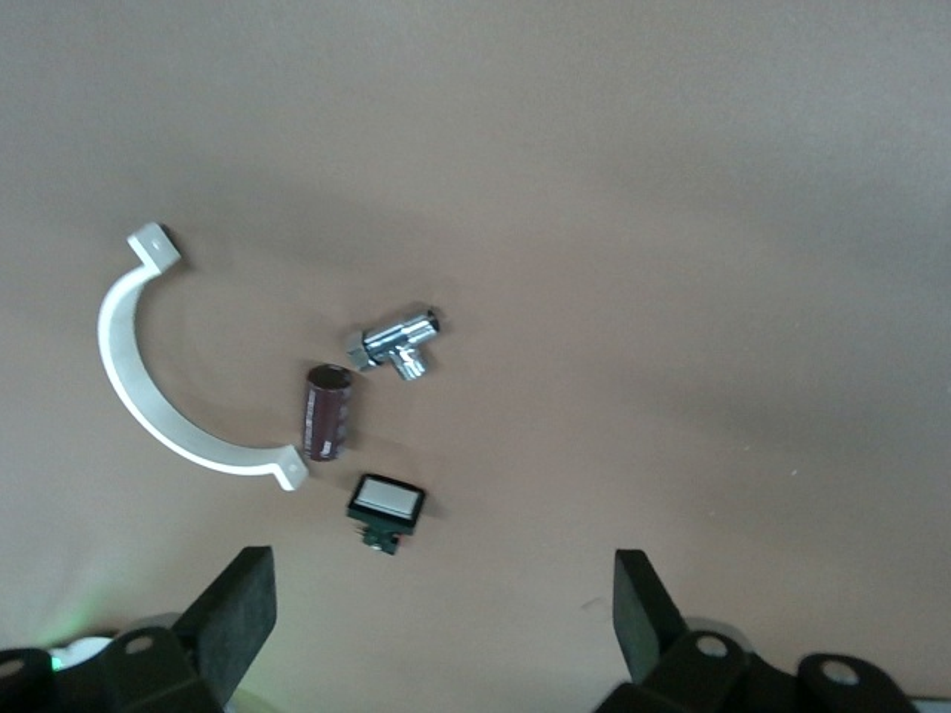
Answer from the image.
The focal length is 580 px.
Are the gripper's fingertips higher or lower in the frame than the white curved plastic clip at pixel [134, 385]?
Lower.
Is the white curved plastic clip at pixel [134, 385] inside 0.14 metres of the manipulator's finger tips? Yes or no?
No.
